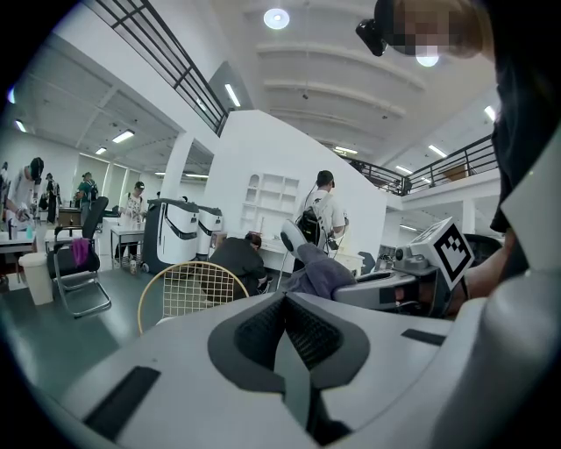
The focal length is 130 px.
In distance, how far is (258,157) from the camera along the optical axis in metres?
2.512

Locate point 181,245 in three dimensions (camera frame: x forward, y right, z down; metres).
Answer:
(1.497, -1.333, 0.257)

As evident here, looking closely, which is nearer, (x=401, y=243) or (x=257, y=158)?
(x=257, y=158)

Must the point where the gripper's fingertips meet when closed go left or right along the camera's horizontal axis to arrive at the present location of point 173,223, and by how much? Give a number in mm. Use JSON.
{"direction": "left", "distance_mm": 1416}

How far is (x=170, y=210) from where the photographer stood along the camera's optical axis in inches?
55.10

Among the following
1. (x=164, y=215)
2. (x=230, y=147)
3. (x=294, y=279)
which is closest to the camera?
(x=294, y=279)

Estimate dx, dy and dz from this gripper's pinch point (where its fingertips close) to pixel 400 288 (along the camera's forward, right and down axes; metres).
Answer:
(0.009, 0.131, 0.021)

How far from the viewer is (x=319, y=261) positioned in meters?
0.175

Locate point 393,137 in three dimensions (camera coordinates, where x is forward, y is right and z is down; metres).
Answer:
(3.968, 4.606, -3.744)

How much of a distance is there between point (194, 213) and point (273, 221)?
1.357 meters

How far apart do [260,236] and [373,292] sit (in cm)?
211.6

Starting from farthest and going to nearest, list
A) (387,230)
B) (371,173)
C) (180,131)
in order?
(387,230), (371,173), (180,131)

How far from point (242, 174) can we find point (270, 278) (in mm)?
2049

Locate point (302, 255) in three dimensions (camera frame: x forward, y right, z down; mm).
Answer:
(201, 31, 45)

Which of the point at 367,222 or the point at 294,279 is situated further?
the point at 367,222

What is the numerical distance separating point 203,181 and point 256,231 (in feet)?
13.584

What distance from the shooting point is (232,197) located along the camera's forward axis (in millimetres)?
2537

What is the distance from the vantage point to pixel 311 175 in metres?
2.431

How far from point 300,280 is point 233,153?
10.266 ft

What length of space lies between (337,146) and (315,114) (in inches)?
76.49

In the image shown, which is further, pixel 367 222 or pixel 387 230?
pixel 387 230

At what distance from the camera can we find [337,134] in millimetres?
5384

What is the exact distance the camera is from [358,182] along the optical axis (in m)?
2.405

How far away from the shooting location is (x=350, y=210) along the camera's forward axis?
2.413 metres

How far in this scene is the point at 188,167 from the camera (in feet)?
13.596

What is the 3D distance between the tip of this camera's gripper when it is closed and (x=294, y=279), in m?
0.082

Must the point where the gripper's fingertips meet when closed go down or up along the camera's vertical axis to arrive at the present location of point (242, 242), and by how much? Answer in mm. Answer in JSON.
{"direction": "down", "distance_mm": 118}
